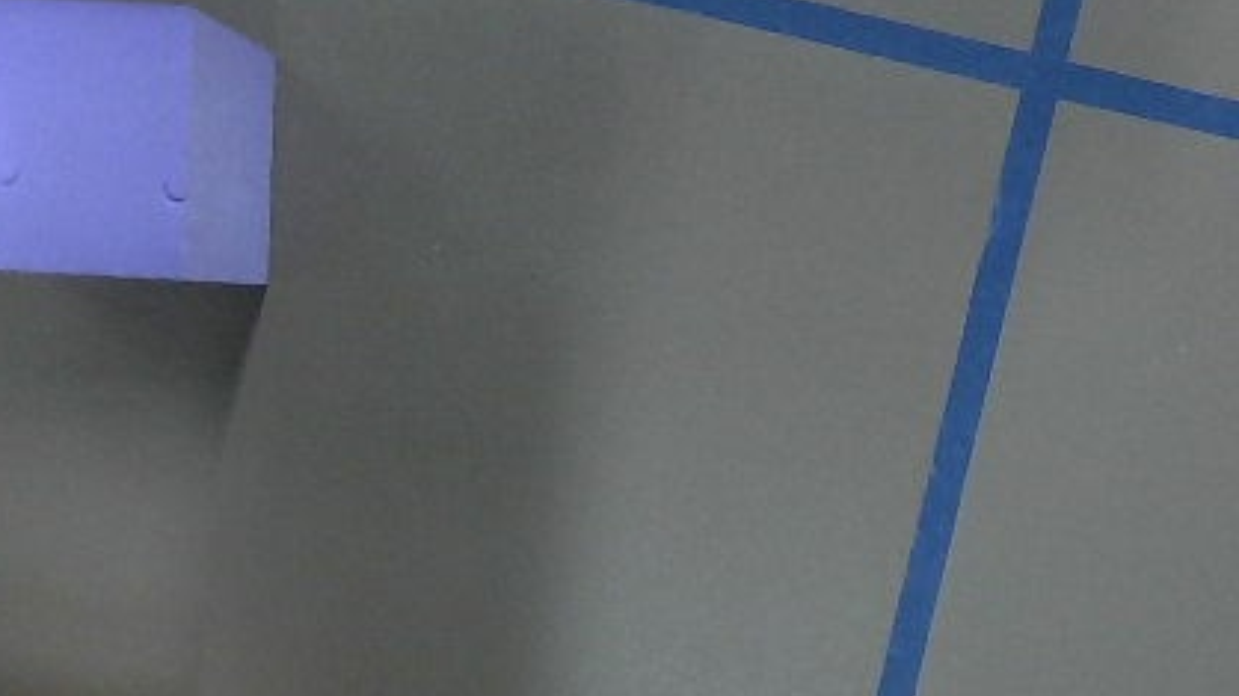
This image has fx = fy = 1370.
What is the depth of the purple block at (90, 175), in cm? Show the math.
Real size ≈ 6.0 cm
Edge pixels: (85, 274), (99, 2)
Size in the image = √((99 - 85)² + (274 - 2)²) = 272 px
Distance = focal length · real size / size in the image = 1370 · 6.0 / 272 = 30.2 cm
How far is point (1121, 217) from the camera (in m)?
0.365
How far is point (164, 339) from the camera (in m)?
0.362
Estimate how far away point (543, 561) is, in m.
0.366
